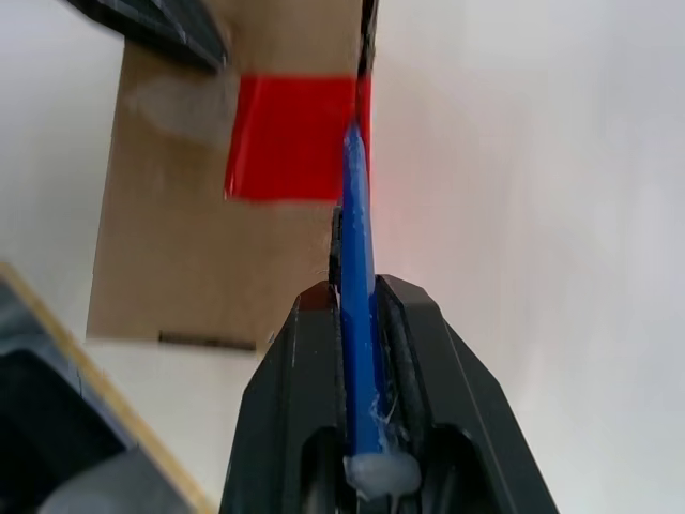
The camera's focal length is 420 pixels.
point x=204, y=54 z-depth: 5.3 in.
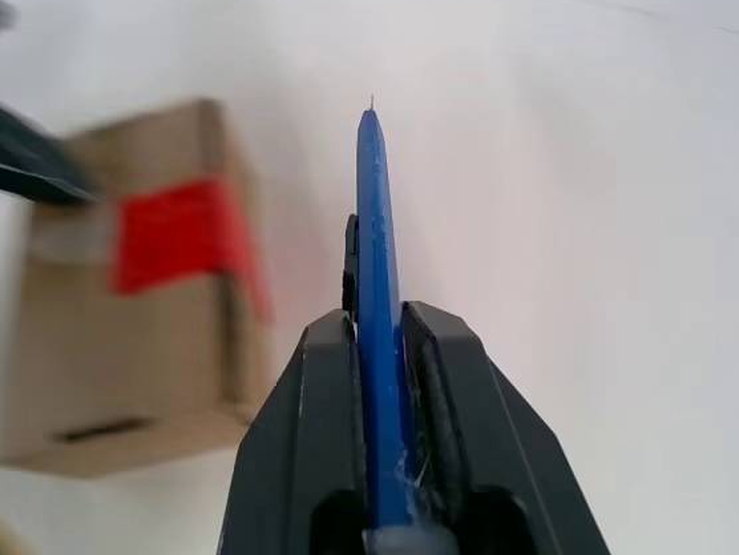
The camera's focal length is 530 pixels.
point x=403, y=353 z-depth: 3.2 in.
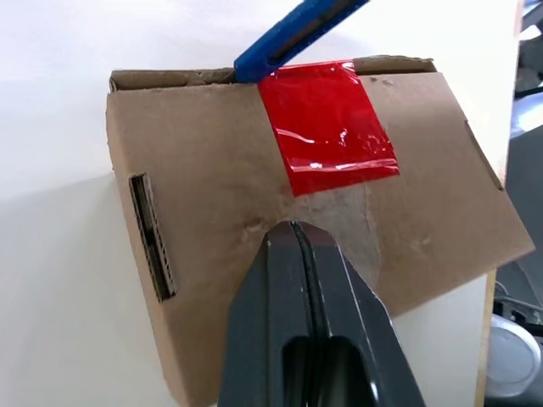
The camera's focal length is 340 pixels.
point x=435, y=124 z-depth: 5.7 in.
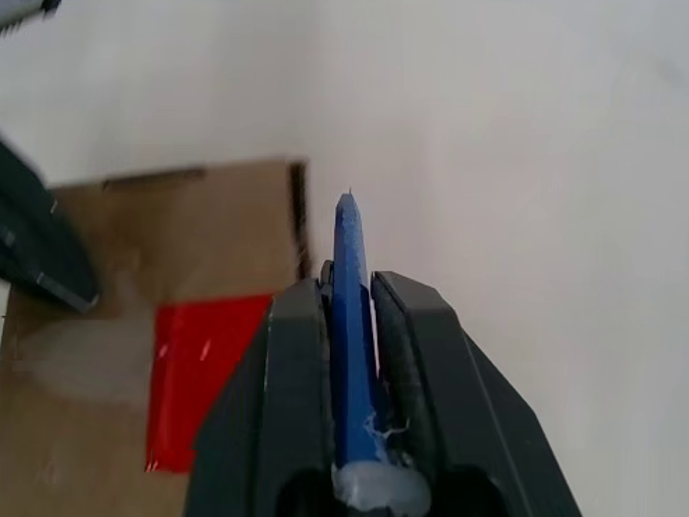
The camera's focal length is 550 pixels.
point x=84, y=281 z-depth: 6.0 in.
